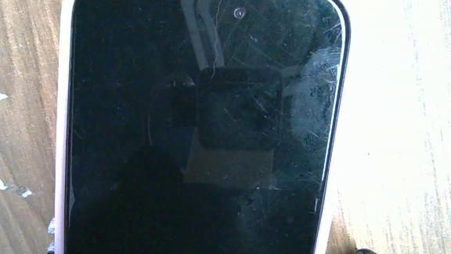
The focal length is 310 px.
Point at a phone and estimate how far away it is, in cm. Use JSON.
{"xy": [201, 78], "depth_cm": 8.1}
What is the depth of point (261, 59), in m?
0.079
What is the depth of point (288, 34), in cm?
7.8
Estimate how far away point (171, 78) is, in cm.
8.1
